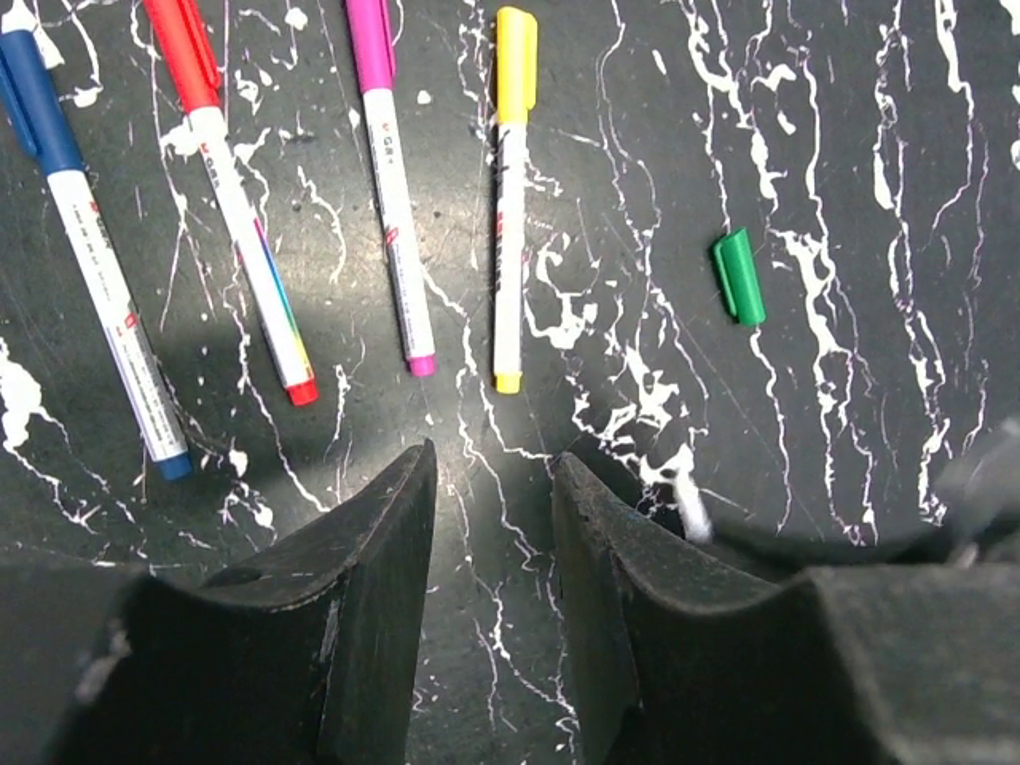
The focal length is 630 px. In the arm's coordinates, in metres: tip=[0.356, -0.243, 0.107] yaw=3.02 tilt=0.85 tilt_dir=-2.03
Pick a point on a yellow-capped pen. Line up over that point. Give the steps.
Yellow-capped pen: pixel (521, 70)
Where the gripper would land: (408, 416)
Offset right in the picture ≈ 0.040 m
Offset up in the picture ≈ 0.126 m
Picture right, in the arm's axes = (cos(yaw), sin(yaw)) = (cos(3.02), sin(3.02)) = (-0.993, 0.121)
Picture up, in the arm's axes = (-sin(yaw), cos(yaw)) = (-0.121, -0.993)
Move = offset right · picture right + offset up · picture up = 0.040 · (-0.993, 0.121) + 0.126 · (-0.121, -0.993) = (-0.055, -0.120) m
Target = tip + move = (0.356, -0.243) + (-0.055, -0.120) = (0.301, -0.363) m
Length of the move = √((-0.055)² + (-0.120)²) = 0.132 m
Already lined up (within 0.02 m)? 0.132 ≥ 0.02, so no
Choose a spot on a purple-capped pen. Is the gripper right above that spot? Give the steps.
Purple-capped pen: pixel (370, 67)
Where the gripper would land: (408, 416)
Offset right in the picture ≈ -0.015 m
Offset up in the picture ≈ 0.121 m
Picture right, in the arm's axes = (cos(yaw), sin(yaw)) = (cos(3.02), sin(3.02)) = (-0.993, 0.121)
Picture up, in the arm's axes = (-sin(yaw), cos(yaw)) = (-0.121, -0.993)
Move = offset right · picture right + offset up · picture up = -0.015 · (-0.993, 0.121) + 0.121 · (-0.121, -0.993) = (0.000, -0.122) m
Target = tip + move = (0.356, -0.243) + (0.000, -0.122) = (0.356, -0.365) m
Length of the move = √(0.000² + (-0.122)²) = 0.122 m
Lined up (within 0.02 m)? 0.122 ≥ 0.02, so no
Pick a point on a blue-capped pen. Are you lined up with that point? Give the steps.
Blue-capped pen: pixel (26, 86)
Where the gripper would land: (408, 416)
Offset right in the picture ≈ -0.113 m
Offset up in the picture ≈ 0.103 m
Picture right, in the arm's axes = (cos(yaw), sin(yaw)) = (cos(3.02), sin(3.02)) = (-0.993, 0.121)
Picture up, in the arm's axes = (-sin(yaw), cos(yaw)) = (-0.121, -0.993)
Move = offset right · picture right + offset up · picture up = -0.113 · (-0.993, 0.121) + 0.103 · (-0.121, -0.993) = (0.100, -0.116) m
Target = tip + move = (0.356, -0.243) + (0.100, -0.116) = (0.456, -0.359) m
Length of the move = √(0.100² + (-0.116)²) = 0.153 m
Lined up (within 0.02 m)? 0.153 ≥ 0.02, so no
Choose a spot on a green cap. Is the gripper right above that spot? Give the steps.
Green cap: pixel (735, 262)
Where the gripper would land: (408, 416)
Offset right in the picture ≈ 0.140 m
Offset up in the picture ≈ 0.061 m
Picture right, in the arm's axes = (cos(yaw), sin(yaw)) = (cos(3.02), sin(3.02)) = (-0.993, 0.121)
Picture up, in the arm's axes = (-sin(yaw), cos(yaw)) = (-0.121, -0.993)
Move = offset right · picture right + offset up · picture up = 0.140 · (-0.993, 0.121) + 0.061 · (-0.121, -0.993) = (-0.146, -0.044) m
Target = tip + move = (0.356, -0.243) + (-0.146, -0.044) = (0.210, -0.287) m
Length of the move = √((-0.146)² + (-0.044)²) = 0.152 m
Lined up (within 0.02 m)? 0.152 ≥ 0.02, so no
